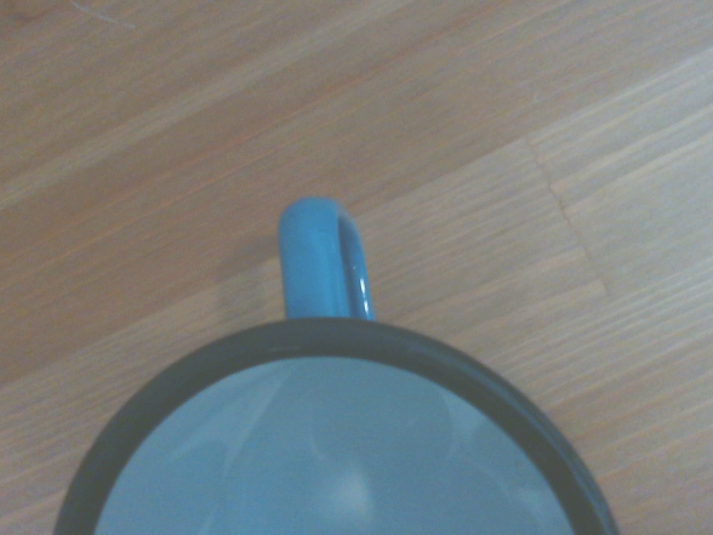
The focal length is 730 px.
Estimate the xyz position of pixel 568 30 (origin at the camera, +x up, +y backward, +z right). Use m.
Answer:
(0.063, -0.196, 0.056)

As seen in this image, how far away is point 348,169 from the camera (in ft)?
0.66

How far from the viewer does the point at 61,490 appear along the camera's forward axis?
20.4 cm

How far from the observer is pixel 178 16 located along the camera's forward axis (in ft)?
0.69

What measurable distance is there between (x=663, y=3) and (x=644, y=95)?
0.03 metres

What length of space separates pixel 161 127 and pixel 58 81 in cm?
3.4

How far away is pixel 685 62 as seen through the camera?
192 mm

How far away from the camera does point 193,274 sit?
204 millimetres

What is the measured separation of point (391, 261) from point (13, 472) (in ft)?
0.39

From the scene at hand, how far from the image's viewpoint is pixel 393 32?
203 mm

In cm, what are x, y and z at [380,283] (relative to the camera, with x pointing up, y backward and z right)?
(-0.4, -19.7, 0.6)

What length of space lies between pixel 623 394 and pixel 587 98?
7.7cm

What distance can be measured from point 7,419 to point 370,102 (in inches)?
5.29

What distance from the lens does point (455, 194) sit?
197mm

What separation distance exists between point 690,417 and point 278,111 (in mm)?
134

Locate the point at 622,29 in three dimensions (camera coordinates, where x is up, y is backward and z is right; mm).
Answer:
(63, -194, 70)

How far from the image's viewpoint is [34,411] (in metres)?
0.21

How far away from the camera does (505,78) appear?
7.78 inches
